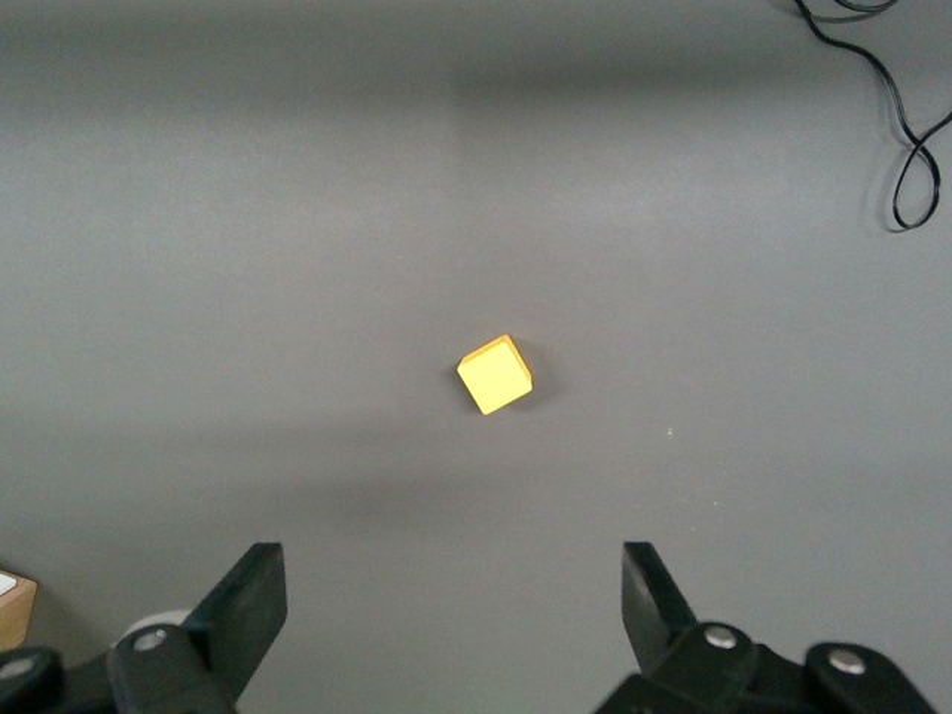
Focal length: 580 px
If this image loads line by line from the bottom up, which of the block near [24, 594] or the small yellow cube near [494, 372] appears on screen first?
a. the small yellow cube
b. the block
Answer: b
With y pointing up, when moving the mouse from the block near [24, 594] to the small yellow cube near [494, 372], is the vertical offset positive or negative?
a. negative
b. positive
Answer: b
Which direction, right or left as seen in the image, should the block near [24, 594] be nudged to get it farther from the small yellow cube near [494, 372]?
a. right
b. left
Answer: b
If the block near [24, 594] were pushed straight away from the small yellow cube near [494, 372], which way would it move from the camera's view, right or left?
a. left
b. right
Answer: a
